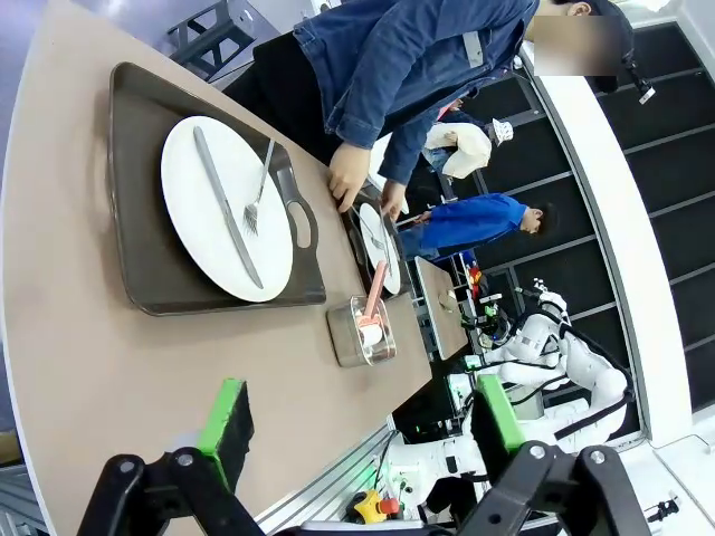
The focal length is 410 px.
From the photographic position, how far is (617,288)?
4.172m

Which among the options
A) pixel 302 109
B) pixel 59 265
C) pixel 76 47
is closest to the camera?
pixel 59 265

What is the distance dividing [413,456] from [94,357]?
3.183 ft

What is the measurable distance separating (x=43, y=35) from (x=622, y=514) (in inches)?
20.97

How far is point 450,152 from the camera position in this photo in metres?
3.515

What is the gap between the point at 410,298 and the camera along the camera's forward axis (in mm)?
1311

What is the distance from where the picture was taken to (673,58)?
3.578 metres

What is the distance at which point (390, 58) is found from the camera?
2.412 ft

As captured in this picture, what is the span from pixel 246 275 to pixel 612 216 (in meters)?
4.774

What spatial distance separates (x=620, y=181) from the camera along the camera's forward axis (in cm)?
400.5

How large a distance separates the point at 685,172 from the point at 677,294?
147.4cm

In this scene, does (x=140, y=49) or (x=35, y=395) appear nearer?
(x=35, y=395)

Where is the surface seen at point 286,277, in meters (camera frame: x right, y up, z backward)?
(-0.099, -0.005, -0.570)

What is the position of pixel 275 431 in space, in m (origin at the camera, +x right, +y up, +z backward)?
(-0.099, -0.193, -0.467)

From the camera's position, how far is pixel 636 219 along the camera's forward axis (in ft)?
12.863

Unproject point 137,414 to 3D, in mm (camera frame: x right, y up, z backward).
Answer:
(-188, -121, -301)

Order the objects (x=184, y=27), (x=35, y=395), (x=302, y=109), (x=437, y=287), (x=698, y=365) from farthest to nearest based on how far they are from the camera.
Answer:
(x=698, y=365) > (x=437, y=287) > (x=184, y=27) > (x=302, y=109) > (x=35, y=395)

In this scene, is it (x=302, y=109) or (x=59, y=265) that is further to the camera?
(x=302, y=109)

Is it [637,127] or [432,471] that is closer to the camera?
[432,471]

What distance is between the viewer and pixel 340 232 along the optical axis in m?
0.894

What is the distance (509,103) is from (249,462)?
5494mm

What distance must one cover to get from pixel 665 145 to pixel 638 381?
2867 mm

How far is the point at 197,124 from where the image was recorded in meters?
0.467
